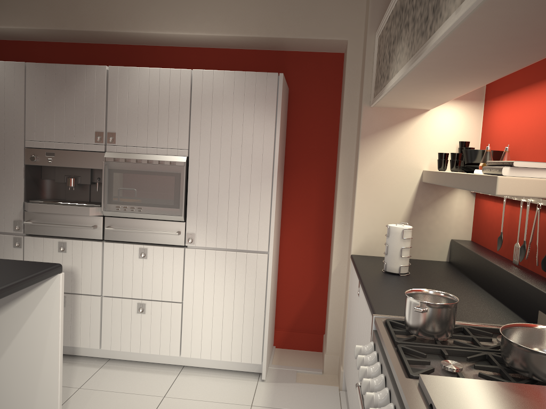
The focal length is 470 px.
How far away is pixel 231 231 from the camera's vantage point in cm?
345

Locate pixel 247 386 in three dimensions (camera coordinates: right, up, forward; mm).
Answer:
(-189, -1351, 3447)

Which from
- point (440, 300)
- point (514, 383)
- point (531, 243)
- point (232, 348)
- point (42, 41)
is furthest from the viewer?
point (42, 41)

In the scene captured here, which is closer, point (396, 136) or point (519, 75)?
point (519, 75)

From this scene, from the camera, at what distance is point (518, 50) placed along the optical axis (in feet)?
5.16

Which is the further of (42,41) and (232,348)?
(42,41)

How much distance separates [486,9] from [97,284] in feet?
10.6

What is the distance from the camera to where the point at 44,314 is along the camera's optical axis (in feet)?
8.48

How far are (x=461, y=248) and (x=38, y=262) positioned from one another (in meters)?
2.56

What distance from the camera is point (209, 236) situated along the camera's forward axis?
11.4 ft

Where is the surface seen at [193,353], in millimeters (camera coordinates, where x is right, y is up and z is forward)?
(-595, -1144, 3552)

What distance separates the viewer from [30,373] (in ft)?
8.60

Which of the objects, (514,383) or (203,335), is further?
(203,335)

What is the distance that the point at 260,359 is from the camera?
351 cm

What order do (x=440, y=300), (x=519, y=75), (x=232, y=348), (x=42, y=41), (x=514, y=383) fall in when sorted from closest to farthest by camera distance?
(x=514, y=383)
(x=440, y=300)
(x=519, y=75)
(x=232, y=348)
(x=42, y=41)

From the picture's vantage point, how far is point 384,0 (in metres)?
3.25

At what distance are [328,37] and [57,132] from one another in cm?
214

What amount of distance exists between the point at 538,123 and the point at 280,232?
226cm

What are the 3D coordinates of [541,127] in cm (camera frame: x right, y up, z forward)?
(136, 38, 240)

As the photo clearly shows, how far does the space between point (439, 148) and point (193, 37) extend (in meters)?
2.06

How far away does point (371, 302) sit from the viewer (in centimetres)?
224

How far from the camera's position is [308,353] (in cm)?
415

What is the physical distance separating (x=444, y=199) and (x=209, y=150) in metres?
1.71
